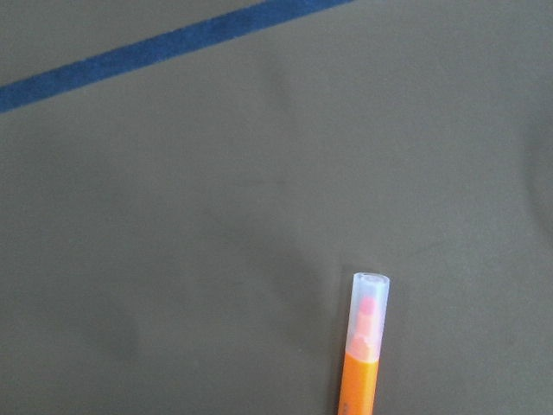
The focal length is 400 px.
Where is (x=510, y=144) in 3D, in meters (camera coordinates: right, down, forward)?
(0.102, -0.029, 0.176)

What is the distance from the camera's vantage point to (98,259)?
0.182 metres

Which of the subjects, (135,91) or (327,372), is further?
(327,372)

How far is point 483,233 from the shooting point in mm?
182

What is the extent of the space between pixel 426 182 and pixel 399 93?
4.1cm

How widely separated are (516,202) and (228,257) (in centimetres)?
13.2

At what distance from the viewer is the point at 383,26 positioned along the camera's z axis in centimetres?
16.8

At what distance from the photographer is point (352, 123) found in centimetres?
17.4

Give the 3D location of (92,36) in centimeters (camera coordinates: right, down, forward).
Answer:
(-7.7, -7.2, 16.7)

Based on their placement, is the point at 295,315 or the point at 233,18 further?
the point at 295,315

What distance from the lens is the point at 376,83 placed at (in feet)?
0.562

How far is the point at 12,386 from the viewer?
0.630ft

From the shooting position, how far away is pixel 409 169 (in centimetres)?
17.7

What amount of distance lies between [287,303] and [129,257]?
75 mm

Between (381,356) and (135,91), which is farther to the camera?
(381,356)

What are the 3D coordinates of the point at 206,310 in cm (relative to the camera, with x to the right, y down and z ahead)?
(-3.3, 4.7, 18.6)

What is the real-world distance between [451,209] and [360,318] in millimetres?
64

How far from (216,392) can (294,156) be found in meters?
0.118

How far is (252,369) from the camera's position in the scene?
0.191 m

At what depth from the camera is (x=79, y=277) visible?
184 millimetres
